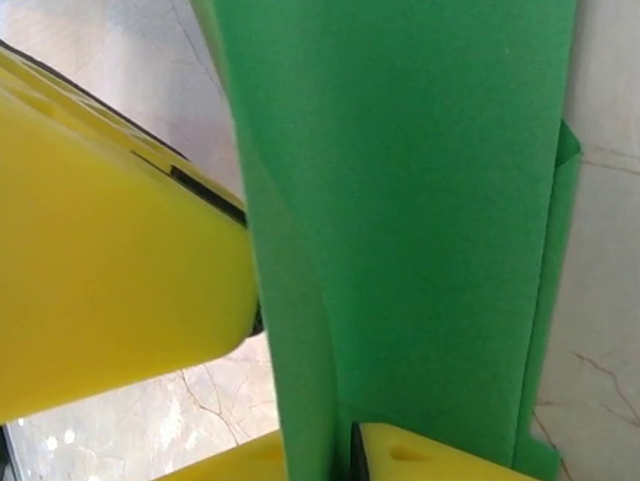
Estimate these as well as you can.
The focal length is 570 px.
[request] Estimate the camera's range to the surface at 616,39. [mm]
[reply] 70
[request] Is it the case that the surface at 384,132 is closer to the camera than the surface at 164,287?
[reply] no
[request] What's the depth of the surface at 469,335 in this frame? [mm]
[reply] 81
